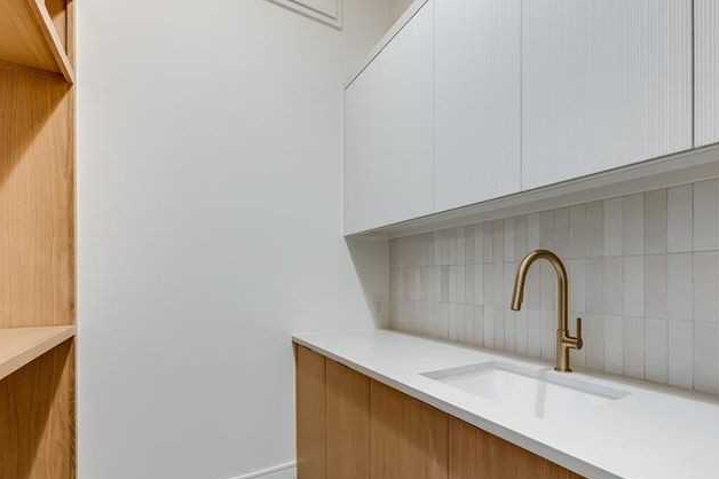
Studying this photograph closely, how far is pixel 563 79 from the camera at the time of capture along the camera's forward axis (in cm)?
91

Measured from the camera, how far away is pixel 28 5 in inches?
47.5

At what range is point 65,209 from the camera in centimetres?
161

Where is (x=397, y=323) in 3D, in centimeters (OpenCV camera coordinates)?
(23, 47, 215)

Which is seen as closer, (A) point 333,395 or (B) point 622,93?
(B) point 622,93

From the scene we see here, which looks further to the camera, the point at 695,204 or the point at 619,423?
the point at 695,204

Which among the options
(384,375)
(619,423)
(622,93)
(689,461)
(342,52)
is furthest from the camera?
(342,52)

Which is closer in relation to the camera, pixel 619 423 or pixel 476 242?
pixel 619 423

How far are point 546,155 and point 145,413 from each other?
5.77 ft

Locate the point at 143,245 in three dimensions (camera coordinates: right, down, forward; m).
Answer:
(-0.85, 0.04, 1.74)

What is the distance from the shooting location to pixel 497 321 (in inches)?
56.9

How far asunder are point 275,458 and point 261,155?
56.4 inches

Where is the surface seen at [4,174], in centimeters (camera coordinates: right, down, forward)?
(-118, -21, 155)

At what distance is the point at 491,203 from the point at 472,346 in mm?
652

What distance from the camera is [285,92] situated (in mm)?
2063

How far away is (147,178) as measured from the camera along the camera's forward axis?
1.77 m

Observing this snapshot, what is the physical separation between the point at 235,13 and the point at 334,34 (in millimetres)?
484

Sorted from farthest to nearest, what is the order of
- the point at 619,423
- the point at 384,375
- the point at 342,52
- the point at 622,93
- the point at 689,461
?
1. the point at 342,52
2. the point at 384,375
3. the point at 622,93
4. the point at 619,423
5. the point at 689,461

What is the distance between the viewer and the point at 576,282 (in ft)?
3.76

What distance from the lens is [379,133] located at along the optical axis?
1791mm

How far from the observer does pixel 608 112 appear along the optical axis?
81 cm

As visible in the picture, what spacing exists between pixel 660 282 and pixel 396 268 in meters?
1.38

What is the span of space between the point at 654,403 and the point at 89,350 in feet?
6.10
